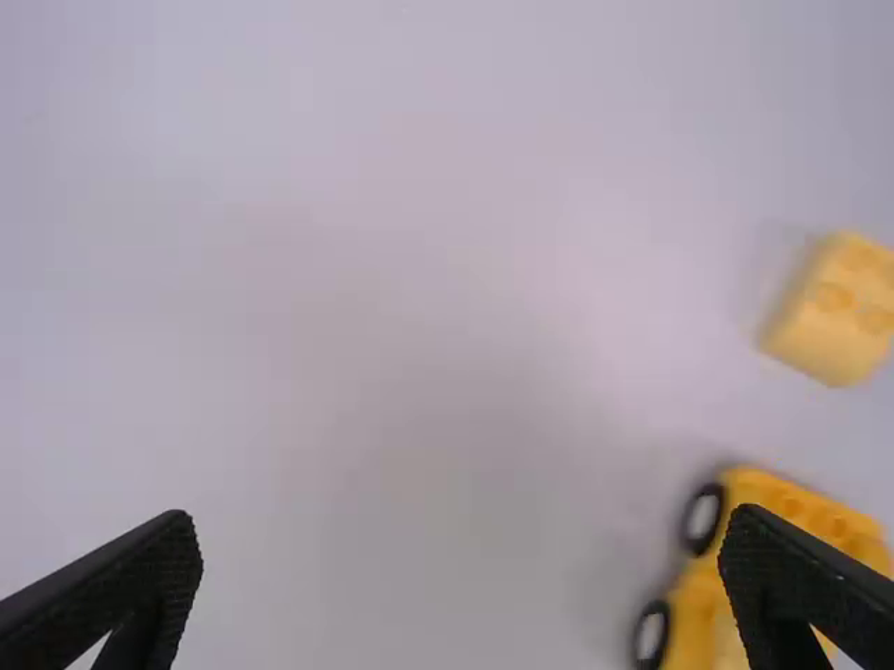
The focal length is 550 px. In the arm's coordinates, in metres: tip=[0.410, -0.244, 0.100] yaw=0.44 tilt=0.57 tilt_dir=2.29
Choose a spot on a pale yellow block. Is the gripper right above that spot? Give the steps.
Pale yellow block: at (830, 331)
Spot straight below the gripper: (515, 453)
Offset right in the image ≈ 0.112 m
Offset up in the image ≈ 0.045 m
Image right, in the arm's axes = (cos(yaw), sin(yaw)) = (cos(0.44), sin(0.44)) = (0.905, 0.426)
Image up, in the arm's axes = (-sin(yaw), cos(yaw)) = (-0.426, 0.905)
Move = offset right · image right + offset up · image up = 0.112 · (0.905, 0.426) + 0.045 · (-0.426, 0.905) = (0.082, 0.088) m
New position = tip + move = (0.410, -0.244) + (0.082, 0.088) = (0.492, -0.156) m
Length of the move = √(0.082² + 0.088²) = 0.120 m
Lined up (within 0.02 m)? 0.120 ≥ 0.02, so no
